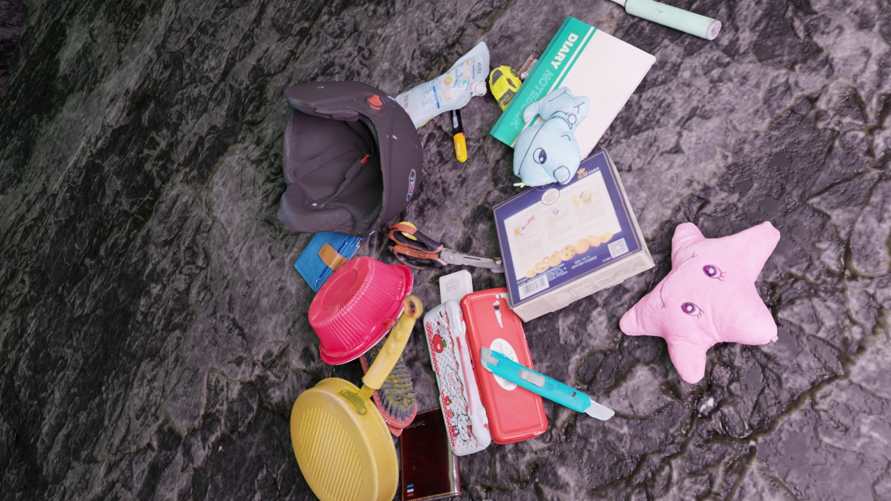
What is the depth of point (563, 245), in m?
0.814
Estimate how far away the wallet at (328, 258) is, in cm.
111.3
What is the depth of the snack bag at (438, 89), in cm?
107.1
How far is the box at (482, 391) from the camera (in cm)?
84.1
